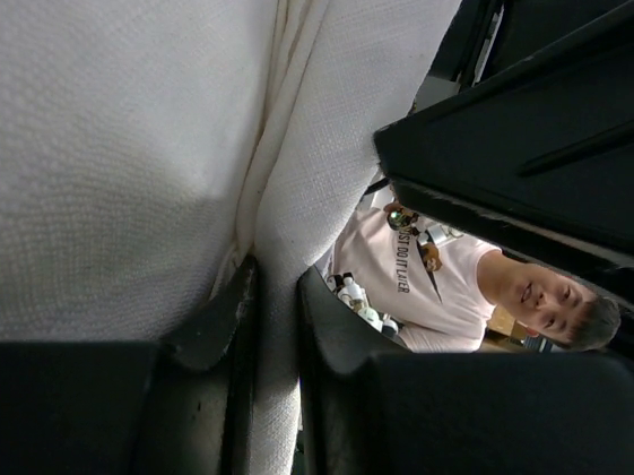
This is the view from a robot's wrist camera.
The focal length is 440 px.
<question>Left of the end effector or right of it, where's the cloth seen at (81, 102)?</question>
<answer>left</answer>
